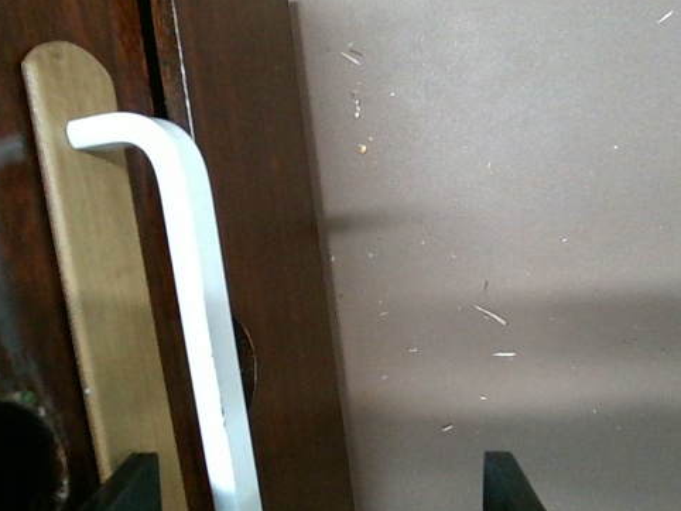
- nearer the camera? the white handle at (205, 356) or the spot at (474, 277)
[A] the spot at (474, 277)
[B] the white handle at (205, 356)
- B
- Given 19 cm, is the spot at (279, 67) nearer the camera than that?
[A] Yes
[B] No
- B
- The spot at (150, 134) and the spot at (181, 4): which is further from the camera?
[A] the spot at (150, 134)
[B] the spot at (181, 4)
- B
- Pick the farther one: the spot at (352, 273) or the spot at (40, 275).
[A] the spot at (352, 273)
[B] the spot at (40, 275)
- A
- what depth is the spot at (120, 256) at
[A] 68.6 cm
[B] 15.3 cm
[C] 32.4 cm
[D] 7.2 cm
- B
